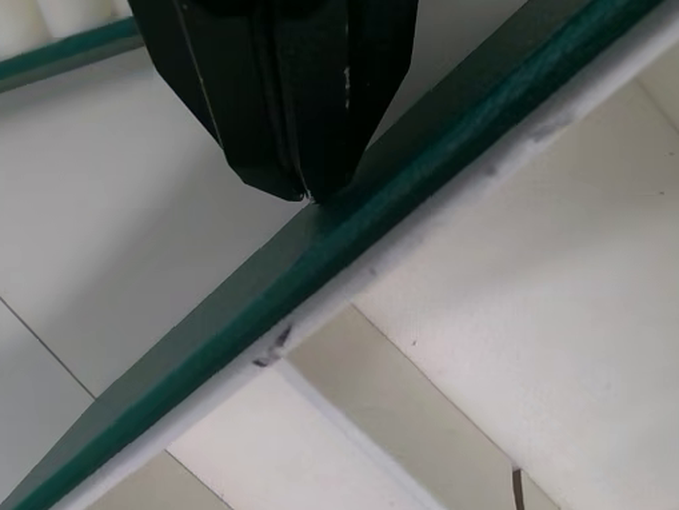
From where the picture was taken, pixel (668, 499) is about 0.14 m away.
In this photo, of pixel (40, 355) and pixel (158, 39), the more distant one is pixel (40, 355).
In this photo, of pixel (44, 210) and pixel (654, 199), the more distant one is pixel (44, 210).
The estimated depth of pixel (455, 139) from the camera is 0.06 m.
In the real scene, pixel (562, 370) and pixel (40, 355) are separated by 0.15 m, point to point.
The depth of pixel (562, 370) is 0.13 m.
